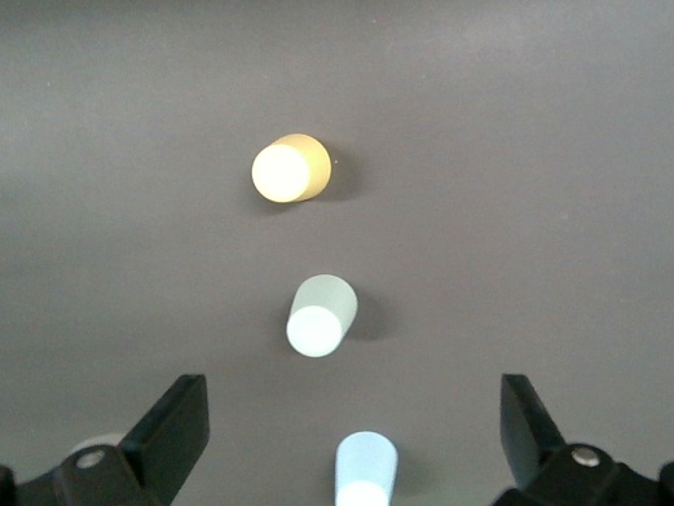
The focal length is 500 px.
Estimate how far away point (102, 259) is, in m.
0.598
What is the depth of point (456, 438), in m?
0.630
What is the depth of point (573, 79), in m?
0.550
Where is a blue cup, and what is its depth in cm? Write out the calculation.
Location: (366, 478)
Endpoints: (335, 476), (395, 480)
Size in the image = sqrt((395 - 335)**2 + (480 - 476)**2) = 60 px
Physical size ~ 7.0 cm
Distance from the camera = focal length * physical size / size in the image = 500 * 7.0 / 60 = 58.3 cm
